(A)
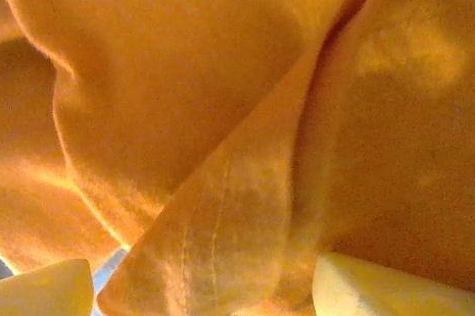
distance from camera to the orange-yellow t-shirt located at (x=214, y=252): 83 mm
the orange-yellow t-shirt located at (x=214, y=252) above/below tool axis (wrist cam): Up: 12 mm
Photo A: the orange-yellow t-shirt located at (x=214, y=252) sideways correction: Right: 2 mm
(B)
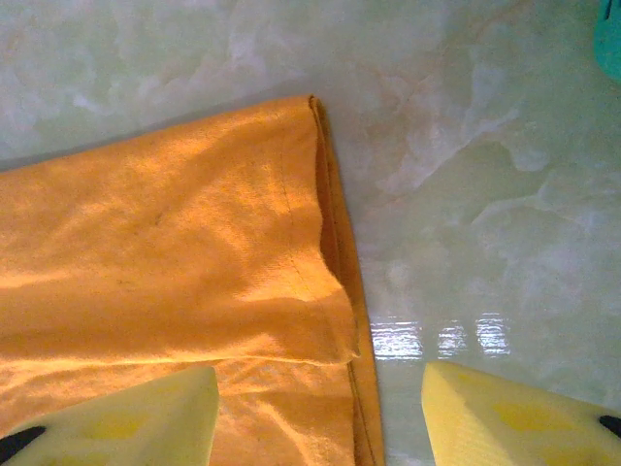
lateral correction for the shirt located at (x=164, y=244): Left
